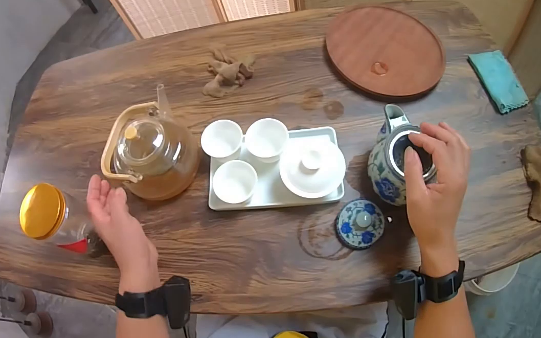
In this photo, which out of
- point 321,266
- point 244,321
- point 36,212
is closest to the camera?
point 36,212

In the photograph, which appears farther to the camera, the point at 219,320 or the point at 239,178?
the point at 219,320

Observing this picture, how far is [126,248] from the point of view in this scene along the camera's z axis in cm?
35.4

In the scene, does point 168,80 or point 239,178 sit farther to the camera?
point 168,80

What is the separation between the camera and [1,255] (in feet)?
1.57

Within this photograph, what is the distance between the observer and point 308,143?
0.45 m

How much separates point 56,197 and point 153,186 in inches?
5.94

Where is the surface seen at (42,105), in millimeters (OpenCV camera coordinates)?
(-568, -153, 628)

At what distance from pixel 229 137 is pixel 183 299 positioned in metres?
0.25

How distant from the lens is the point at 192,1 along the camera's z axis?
52.04 inches

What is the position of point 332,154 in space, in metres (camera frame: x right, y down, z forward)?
(0.087, -0.019, 0.437)

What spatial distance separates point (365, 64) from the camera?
1.801 ft

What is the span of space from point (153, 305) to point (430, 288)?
13.76 inches

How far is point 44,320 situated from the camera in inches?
41.95

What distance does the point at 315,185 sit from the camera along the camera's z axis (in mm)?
431

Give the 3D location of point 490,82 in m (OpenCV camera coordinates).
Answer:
(0.452, -0.152, 0.500)

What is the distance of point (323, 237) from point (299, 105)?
233mm

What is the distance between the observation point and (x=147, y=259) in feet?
1.22

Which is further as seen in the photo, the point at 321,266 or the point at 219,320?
the point at 219,320

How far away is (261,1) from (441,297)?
118.1 cm

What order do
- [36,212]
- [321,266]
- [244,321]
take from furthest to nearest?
[244,321]
[321,266]
[36,212]

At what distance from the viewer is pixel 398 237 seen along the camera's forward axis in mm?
431

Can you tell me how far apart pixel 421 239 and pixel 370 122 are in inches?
9.87
